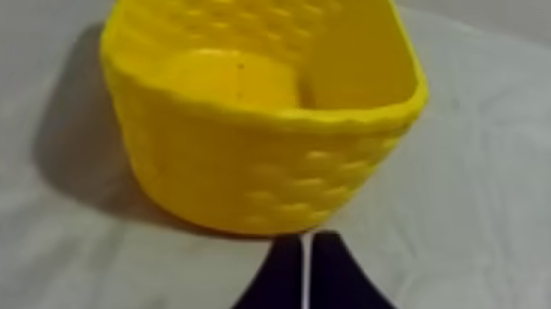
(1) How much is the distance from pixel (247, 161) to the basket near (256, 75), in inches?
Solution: ~8.2 in
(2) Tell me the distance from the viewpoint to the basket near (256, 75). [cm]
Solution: ~49.8 cm
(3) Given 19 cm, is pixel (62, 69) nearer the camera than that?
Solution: Nope
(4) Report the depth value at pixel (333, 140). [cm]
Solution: ~29.9 cm
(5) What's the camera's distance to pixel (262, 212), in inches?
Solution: ~13.4 in
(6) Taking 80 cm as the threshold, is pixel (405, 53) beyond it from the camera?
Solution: Nope
